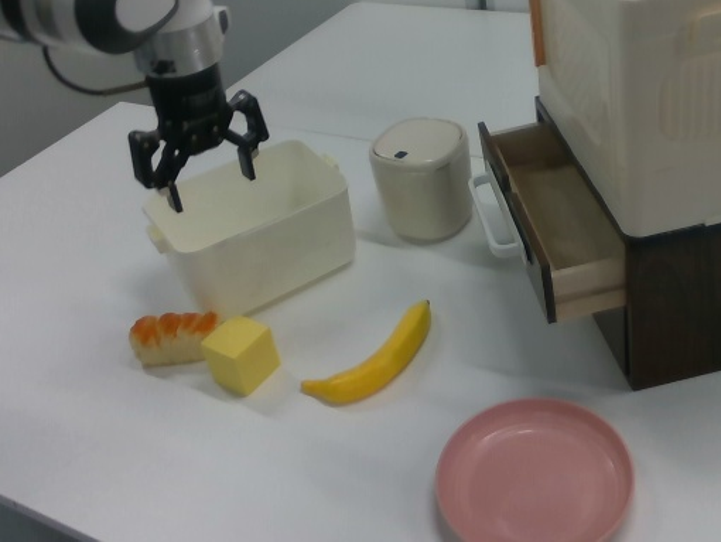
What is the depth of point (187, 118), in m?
0.894
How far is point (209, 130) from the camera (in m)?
0.939
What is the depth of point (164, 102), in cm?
88.6
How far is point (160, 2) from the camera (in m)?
0.775
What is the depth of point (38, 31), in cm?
75.6
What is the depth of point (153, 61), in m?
0.850
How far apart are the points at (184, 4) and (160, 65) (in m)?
0.065
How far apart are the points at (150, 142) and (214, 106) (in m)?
0.075
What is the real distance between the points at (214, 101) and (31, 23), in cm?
19.8
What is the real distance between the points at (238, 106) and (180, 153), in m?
0.085
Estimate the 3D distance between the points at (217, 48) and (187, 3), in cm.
6.3
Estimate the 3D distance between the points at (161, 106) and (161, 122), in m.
0.023
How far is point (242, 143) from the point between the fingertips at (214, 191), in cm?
6.8
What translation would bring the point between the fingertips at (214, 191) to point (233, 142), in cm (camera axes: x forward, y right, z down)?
-3.0, 3.1, -5.5
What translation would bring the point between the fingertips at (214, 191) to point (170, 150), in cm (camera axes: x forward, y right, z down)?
-4.7, -3.5, -4.5
